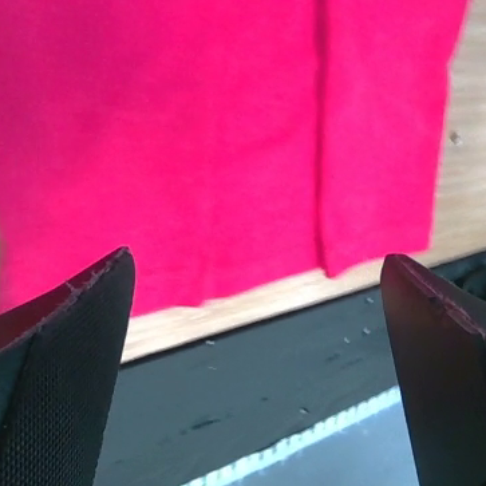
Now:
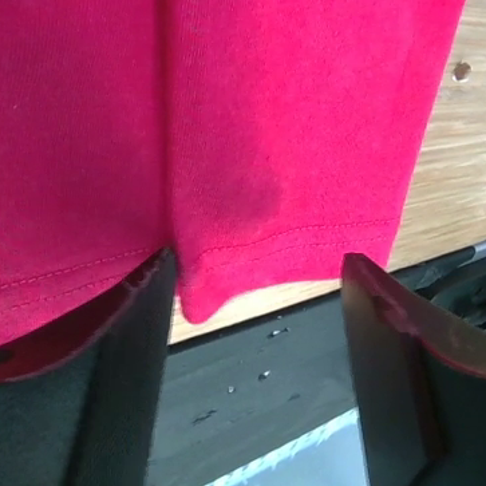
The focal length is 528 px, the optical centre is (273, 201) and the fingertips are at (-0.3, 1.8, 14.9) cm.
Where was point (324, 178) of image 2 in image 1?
[388, 202]
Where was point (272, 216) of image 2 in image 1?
[365, 221]
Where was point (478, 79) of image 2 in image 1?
[467, 141]
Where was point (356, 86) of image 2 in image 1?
[399, 152]
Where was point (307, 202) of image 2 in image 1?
[382, 213]
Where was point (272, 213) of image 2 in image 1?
[365, 220]
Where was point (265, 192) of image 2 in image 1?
[362, 208]
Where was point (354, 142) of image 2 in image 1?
[400, 182]
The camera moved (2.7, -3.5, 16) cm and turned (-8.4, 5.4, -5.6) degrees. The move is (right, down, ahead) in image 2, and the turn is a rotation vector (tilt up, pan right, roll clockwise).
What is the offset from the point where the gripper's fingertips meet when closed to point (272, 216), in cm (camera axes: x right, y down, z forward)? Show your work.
Same point in image 1: (365, 221)
Lens distortion: small
Without the rotation = (365, 221) rotated by (8.4, -5.4, 5.6) degrees = (316, 150)
Disparity in y = 150 − 216 = -66 px
Pixels from centre = 150 − 201 = -51 px
Depth = (focal length × move down − pixels from centre × move ahead) ÷ disparity = (528 × (-3.5) − (-51) × 16) ÷ (-66) = (-1848 − (-816)) ÷ (-66) = -1032 ÷ (-66) = 15.6 cm
Right of the camera = (x − centre x) × depth ÷ focal length = (272 − 273) × 15.6 ÷ 528 = 0.0 cm
Down from the camera = (y − centre y) × depth ÷ focal length = (216 − 201) × 15.6 ÷ 528 = 0.4 cm
Offset = (right, down, depth) − fingertips = (0.0, 0.4, 15.6) − (-0.3, 1.8, 14.9) = (0.3, -1.4, 0.7) cm
If I closed now, would that point be between the fingertips? maybe
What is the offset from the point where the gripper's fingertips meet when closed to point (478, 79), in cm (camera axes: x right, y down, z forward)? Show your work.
Same point in image 1: (467, 141)
Lens distortion: small
Without the rotation = (467, 141) rotated by (8.4, -5.4, 5.6) degrees = (425, 81)
Disparity in x = 425 − 478 = -53 px
Pixels from centre = 425 − 273 = 152 px
Depth = (focal length × move right − pixels from centre × move ahead) ÷ disparity = (528 × 2.7 − 152 × 16) ÷ (-53) = (1425.6 − 2432) ÷ (-53) = -1006.4 ÷ (-53) = 19.0 cm
Right of the camera = (x − centre x) × depth ÷ focal length = (478 − 273) × 19.0 ÷ 528 = 7.4 cm
Down from the camera = (y − centre y) × depth ÷ focal length = (79 − 201) × 19.0 ÷ 528 = -4.4 cm
Offset = (right, down, depth) − fingertips = (7.4, -4.4, 19.0) − (-0.3, 1.8, 14.9) = (7.7, -6.2, 4.1) cm
If I closed now, would that point be between the fingertips? no
